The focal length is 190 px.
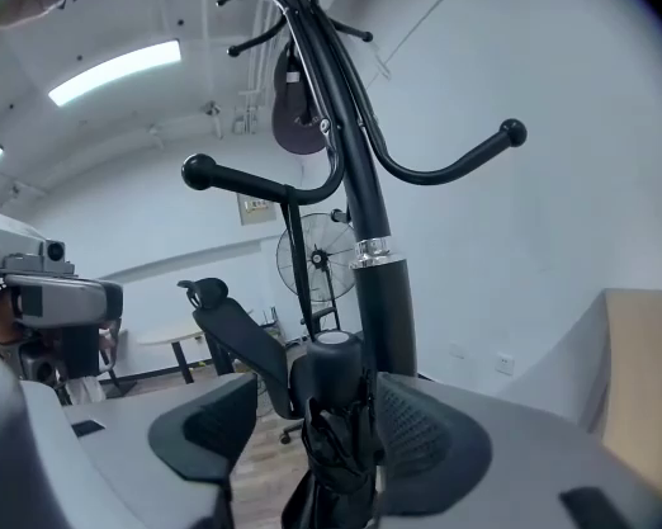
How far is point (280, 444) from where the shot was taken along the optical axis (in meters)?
0.90

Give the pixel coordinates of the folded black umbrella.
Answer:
(330, 497)

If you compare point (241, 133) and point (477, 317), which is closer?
point (477, 317)

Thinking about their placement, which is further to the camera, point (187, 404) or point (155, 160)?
point (155, 160)

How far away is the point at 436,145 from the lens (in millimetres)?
861

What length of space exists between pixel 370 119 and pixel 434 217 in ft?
3.23

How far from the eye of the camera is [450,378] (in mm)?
959

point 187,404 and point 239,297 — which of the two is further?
point 239,297

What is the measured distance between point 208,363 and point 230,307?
1.79m

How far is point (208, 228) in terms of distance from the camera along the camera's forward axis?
6.735ft

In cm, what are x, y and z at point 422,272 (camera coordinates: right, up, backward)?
(54.9, -3.9, -110.9)

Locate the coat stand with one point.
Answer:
[383, 294]

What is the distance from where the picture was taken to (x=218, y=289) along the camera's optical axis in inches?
34.04

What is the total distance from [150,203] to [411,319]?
9.571ft

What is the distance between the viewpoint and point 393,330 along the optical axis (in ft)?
0.51

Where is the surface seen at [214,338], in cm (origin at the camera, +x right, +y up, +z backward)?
(-42.4, -26.7, -59.9)

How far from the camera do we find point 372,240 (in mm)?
162

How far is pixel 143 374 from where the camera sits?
1.58 m

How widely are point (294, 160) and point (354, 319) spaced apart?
2.24 meters
